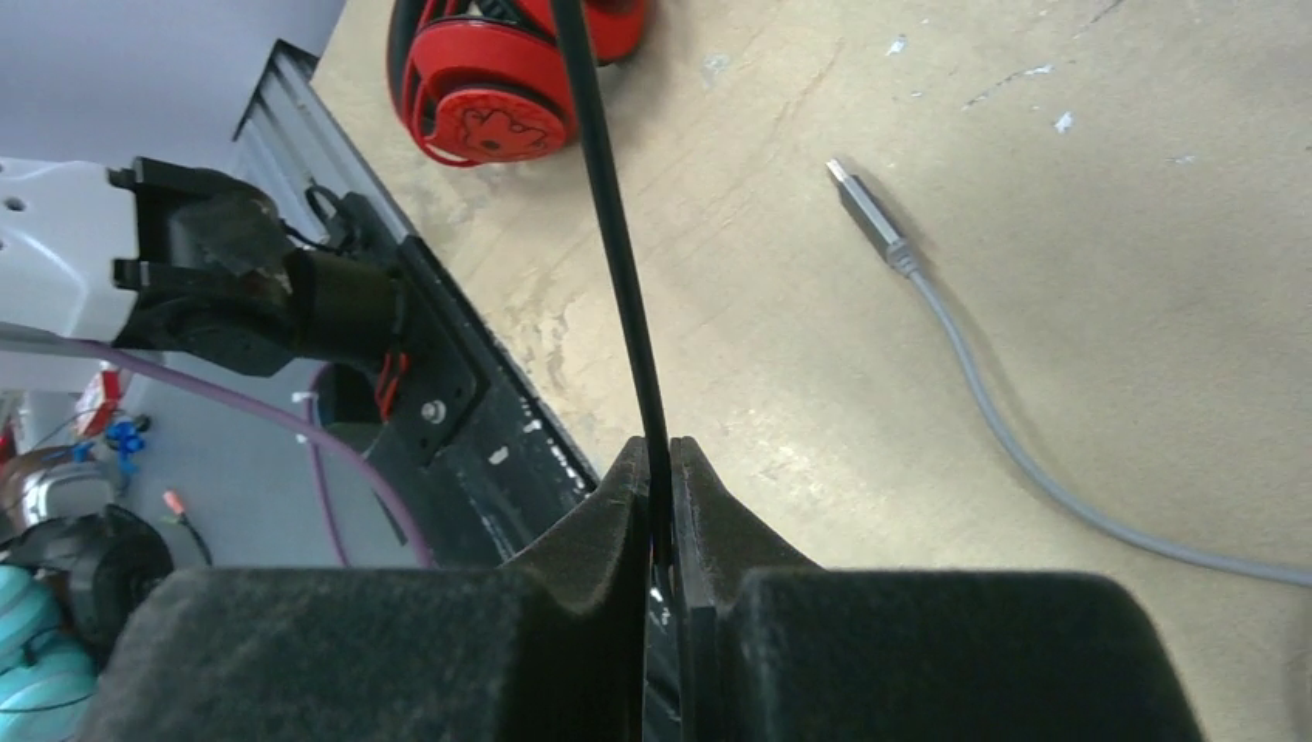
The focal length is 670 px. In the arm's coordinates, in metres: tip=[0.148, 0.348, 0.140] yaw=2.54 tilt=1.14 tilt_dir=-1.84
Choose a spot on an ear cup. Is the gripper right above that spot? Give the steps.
Ear cup: at (494, 108)
Going straight down, the gripper lands at: (865, 458)
Gap right in the image ≈ -0.137 m
Gap up in the image ≈ 0.156 m
Image right, in the arm's axes = (cos(yaw), sin(yaw)) = (cos(2.54), sin(2.54)) = (-0.824, 0.566)
Image up, in the arm's axes = (-sin(yaw), cos(yaw)) = (-0.566, -0.824)
Move = gap right × image right + gap up × image up = -0.137 × (-0.824, 0.566) + 0.156 × (-0.566, -0.824) = (0.025, -0.206) m
Target = tip + move = (0.148, 0.348) + (0.025, -0.206) = (0.173, 0.142) m
Length of the move = √(0.025² + (-0.206)²) = 0.208 m
Lined up (within 0.02 m)? 0.208 ≥ 0.02, so no
